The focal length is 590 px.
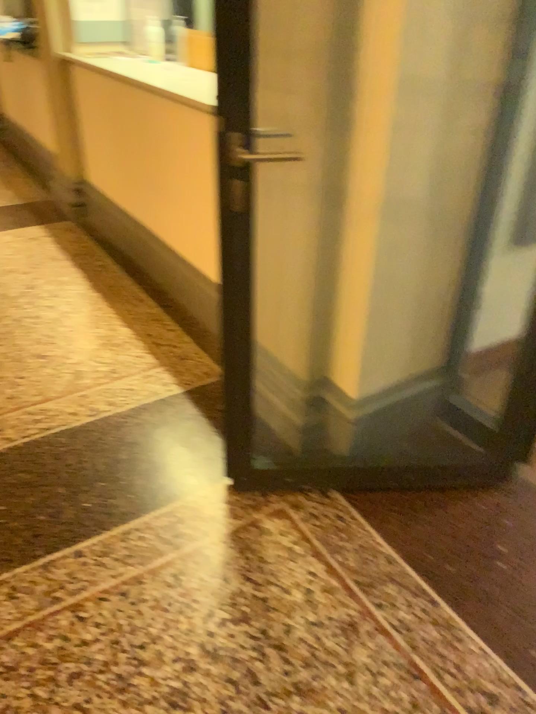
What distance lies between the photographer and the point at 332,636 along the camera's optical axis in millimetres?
1457

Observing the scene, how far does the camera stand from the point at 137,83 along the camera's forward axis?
2824 mm

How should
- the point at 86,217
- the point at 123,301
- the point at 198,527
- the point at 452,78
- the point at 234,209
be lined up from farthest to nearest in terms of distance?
the point at 86,217 > the point at 123,301 > the point at 198,527 > the point at 452,78 > the point at 234,209

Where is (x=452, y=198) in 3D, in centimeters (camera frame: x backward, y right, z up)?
(-175, 55, 45)

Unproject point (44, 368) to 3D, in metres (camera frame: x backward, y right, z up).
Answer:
(-2.44, -0.92, -0.08)

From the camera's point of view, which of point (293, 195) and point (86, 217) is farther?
point (86, 217)

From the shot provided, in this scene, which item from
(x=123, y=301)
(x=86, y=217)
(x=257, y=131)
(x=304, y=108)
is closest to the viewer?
(x=257, y=131)

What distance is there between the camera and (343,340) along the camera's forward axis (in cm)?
187

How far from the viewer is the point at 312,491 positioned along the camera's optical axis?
185cm

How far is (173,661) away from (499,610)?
84cm

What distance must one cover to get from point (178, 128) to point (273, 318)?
1100 millimetres

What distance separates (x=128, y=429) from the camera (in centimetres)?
211

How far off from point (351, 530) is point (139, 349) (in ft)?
4.20

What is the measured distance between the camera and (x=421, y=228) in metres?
1.74

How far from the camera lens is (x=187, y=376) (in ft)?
7.84

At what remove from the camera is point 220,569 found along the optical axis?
1620 mm

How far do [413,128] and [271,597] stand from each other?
128 cm

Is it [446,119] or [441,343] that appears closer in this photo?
[446,119]

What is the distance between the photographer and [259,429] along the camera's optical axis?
1.98 metres

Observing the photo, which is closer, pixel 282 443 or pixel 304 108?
pixel 304 108

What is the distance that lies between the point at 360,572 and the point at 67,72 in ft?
11.4

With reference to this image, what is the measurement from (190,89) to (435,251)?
1.39 meters

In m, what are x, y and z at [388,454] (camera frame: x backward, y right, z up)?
(-1.89, 0.39, -0.34)
